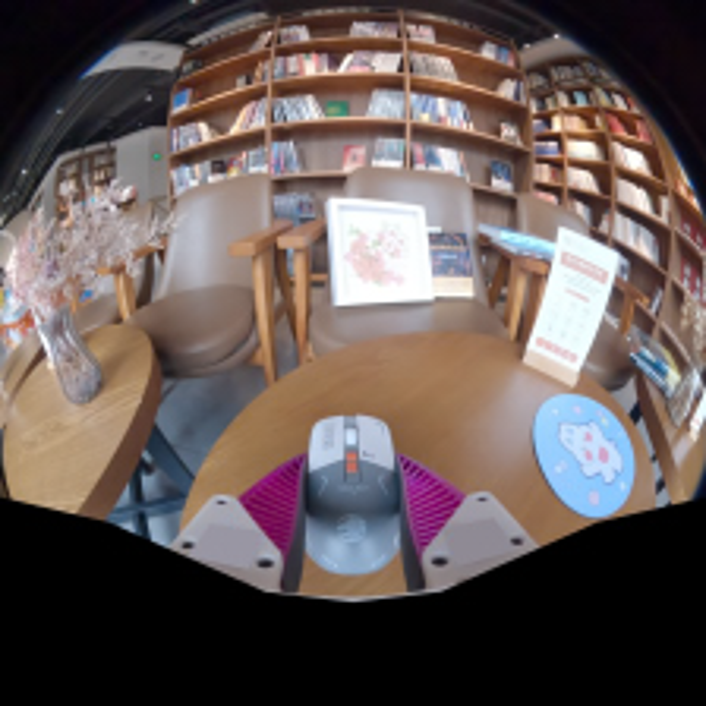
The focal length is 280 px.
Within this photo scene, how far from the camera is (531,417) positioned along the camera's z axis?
0.281 metres

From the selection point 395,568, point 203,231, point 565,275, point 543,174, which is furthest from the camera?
point 543,174

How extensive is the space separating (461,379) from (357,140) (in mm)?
1894

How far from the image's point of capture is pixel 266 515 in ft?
0.296

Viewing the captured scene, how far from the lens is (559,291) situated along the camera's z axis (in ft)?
0.983

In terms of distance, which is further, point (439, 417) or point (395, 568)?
point (439, 417)

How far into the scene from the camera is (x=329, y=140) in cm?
149.2

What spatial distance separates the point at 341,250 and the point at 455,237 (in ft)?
1.249

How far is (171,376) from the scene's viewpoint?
591 mm

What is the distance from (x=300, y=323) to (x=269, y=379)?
193 mm

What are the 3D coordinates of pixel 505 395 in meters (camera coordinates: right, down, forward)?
(0.197, 0.056, 0.315)

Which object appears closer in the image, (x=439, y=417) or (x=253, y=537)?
(x=253, y=537)

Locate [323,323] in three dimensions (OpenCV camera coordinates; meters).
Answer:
(-0.070, -0.067, 0.642)

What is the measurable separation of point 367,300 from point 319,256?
1.370 m

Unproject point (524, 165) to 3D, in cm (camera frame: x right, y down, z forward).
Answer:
(119.7, -130.0, 128.0)

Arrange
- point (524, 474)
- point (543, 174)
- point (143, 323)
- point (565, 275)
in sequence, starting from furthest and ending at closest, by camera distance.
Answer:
point (543, 174) → point (143, 323) → point (565, 275) → point (524, 474)

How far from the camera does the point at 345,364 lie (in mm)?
367

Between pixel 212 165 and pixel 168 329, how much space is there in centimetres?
154.6

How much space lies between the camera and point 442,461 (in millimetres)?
244

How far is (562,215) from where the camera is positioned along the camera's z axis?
2.501ft

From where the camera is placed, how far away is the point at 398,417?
0.957 feet

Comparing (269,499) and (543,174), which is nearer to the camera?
(269,499)

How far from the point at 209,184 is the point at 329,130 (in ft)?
3.816
